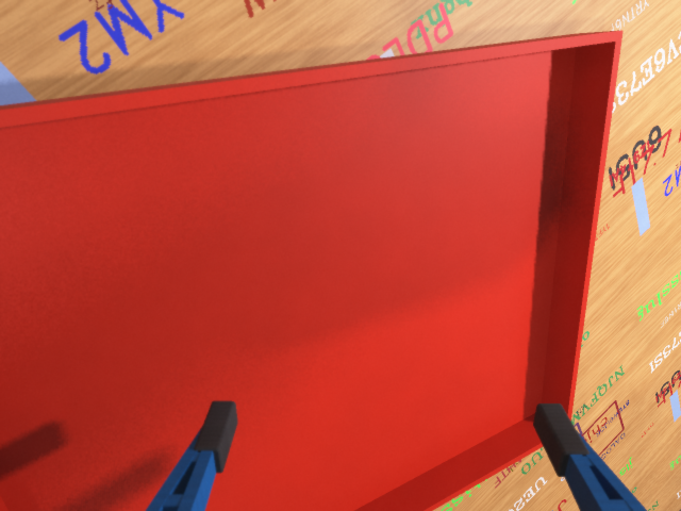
Question: Quick one: the spot at (592, 195) nearer the lens than the spot at (40, 426)? True or false?
Answer: False

Question: the depth at the spot at (46, 450) in m? Number only.
Answer: 0.160

Question: Quick sanity check: the tray at (300, 276) more than 0.077 m out from the camera? True or false?
Answer: True

